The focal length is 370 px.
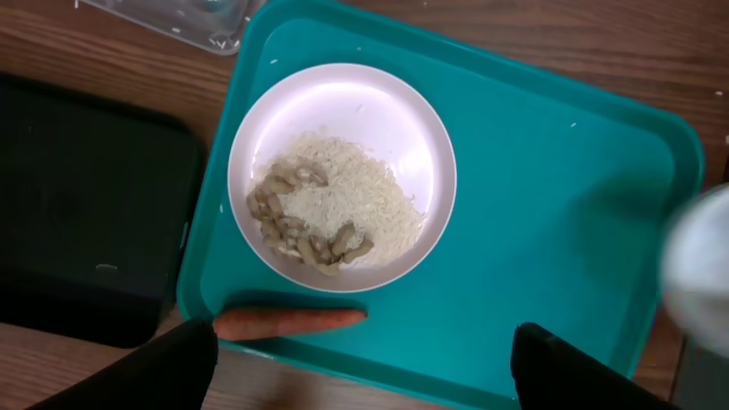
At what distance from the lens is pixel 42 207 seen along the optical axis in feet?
1.02

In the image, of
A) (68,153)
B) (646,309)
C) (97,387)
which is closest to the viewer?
(97,387)

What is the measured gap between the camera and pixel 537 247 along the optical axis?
33.3 cm

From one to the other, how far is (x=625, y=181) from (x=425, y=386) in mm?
260

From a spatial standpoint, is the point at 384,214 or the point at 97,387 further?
the point at 384,214

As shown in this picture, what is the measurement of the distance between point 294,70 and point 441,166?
148 mm

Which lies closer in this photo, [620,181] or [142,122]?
[142,122]

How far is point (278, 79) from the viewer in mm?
310

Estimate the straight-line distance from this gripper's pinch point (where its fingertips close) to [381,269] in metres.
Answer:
0.22

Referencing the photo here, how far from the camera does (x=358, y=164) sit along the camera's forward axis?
1.025ft

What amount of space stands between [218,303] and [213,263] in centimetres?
3.6

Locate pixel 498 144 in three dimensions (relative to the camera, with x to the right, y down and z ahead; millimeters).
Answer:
(116, -55, 324)

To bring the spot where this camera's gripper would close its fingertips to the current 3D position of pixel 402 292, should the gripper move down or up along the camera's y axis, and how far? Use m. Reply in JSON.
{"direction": "down", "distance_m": 0.043}

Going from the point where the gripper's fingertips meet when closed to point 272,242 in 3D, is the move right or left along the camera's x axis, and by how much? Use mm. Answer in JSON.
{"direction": "left", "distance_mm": 76}

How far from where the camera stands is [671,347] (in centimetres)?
35.1

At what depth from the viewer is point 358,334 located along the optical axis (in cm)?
33.2

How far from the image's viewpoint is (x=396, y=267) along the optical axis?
31.6 cm

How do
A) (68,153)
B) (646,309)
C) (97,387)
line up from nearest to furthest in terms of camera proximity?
(97,387) → (68,153) → (646,309)

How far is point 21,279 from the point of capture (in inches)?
12.34

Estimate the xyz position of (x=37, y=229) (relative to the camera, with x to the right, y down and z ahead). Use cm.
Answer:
(-27.9, 2.0, 31.1)

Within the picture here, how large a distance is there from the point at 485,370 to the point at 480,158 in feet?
0.64

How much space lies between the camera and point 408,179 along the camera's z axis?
0.32 meters

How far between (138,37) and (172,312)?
0.24m

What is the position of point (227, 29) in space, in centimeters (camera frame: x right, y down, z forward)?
(-11.4, -14.6, 30.3)

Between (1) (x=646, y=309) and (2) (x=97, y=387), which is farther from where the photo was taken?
(1) (x=646, y=309)

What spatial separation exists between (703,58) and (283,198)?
0.39 metres

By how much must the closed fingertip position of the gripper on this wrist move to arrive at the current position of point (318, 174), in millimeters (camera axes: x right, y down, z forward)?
(-38, -60, 212)
